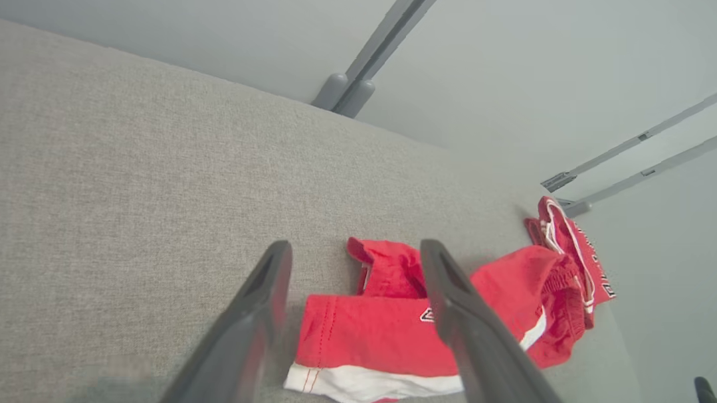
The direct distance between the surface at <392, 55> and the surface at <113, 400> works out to 658 mm.
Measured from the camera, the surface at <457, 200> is 424 mm away.
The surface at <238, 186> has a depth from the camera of 254 mm.
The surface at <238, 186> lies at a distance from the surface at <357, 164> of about 137 mm.
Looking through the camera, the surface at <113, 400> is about 152 mm away.
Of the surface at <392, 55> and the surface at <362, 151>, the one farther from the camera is the surface at <392, 55>.
